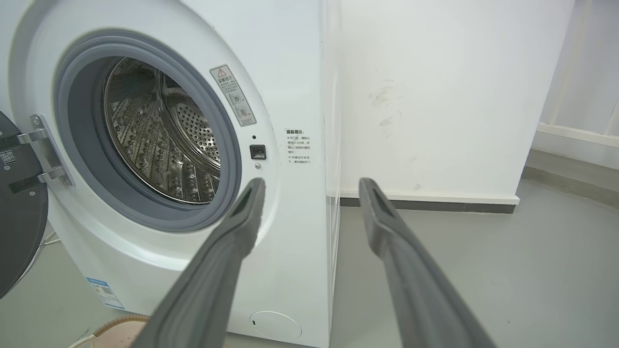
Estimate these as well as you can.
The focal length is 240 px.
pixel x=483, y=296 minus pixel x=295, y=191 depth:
281 millimeters
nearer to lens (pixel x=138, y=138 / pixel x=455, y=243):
pixel x=138, y=138
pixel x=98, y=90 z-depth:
433 millimeters
